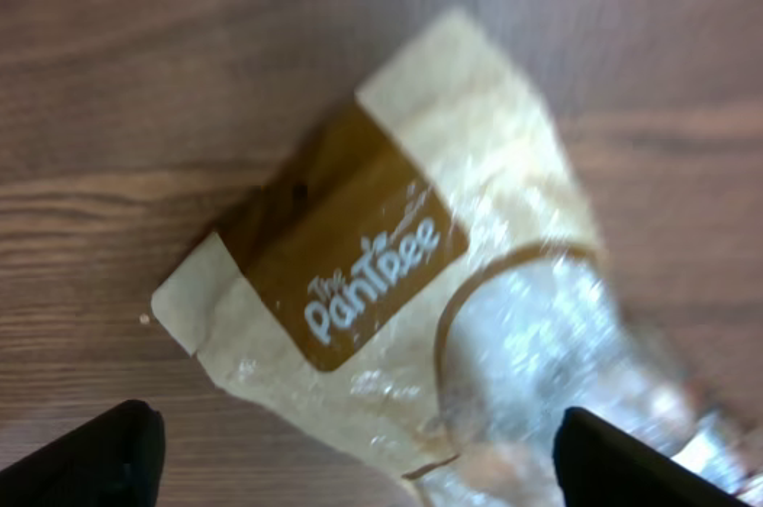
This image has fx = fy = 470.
**Question:** Sideways distance, fingertips to the packet @ [388, 303] in centimetres? Format: JSON Use signs: + is right.
**Answer:** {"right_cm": 1.2}

**Question:** Along the approach axis only, how far from the fingertips to the packet @ [388, 303] in centimetres? Format: JSON
**Answer:** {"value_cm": 7.0}

